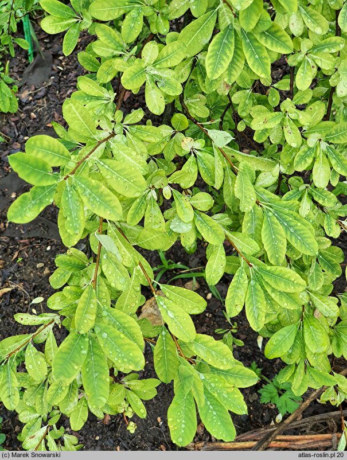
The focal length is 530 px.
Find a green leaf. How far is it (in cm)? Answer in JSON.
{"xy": [96, 375], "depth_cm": 39.3}
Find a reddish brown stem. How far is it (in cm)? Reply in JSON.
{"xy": [98, 254], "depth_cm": 43.0}
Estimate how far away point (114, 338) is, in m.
0.395
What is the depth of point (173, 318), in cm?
42.4
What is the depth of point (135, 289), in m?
0.447
